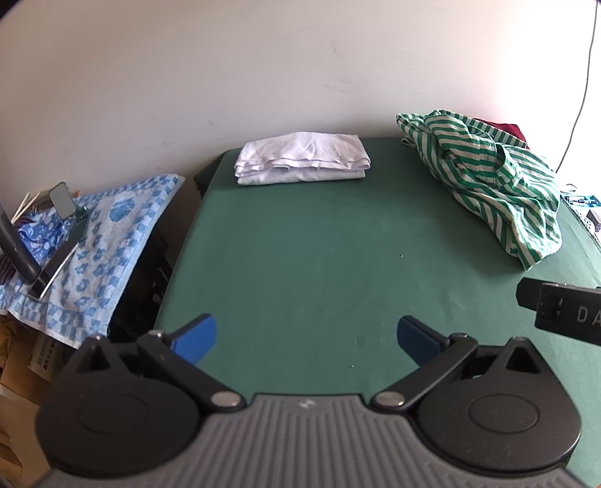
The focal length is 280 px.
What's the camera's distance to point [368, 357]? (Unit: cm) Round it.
About 27 cm.
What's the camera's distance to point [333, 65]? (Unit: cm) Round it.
About 51 cm.
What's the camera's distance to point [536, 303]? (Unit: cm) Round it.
About 11 cm.
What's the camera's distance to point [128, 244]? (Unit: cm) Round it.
About 45 cm.
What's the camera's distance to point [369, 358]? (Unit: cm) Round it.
About 27 cm.
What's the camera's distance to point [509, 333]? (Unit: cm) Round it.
About 26 cm.
